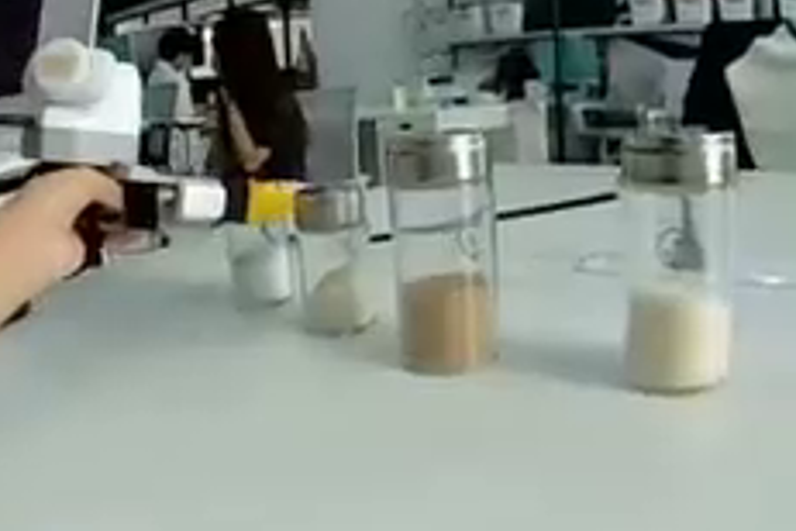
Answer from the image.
Hey, how wide's the small bottle at [680, 170]? Reply in plain English.
About 5.1 centimetres, judging by the image.

Please, the length of the small bottle at [680, 170]? Reply in plain English.
That's around 12.0 centimetres.

Compute the depth of the small bottle at [680, 170] in camera coordinates. Reply in plain English.
It's roughly 30.9 centimetres from the lens.

